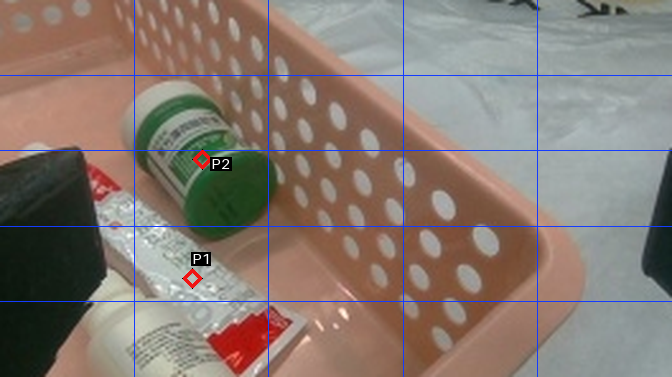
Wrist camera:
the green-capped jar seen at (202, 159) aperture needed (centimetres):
3.4
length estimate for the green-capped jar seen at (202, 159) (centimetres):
6.5
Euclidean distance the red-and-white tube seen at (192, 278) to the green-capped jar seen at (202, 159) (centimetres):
4.2
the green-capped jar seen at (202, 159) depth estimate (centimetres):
19.8
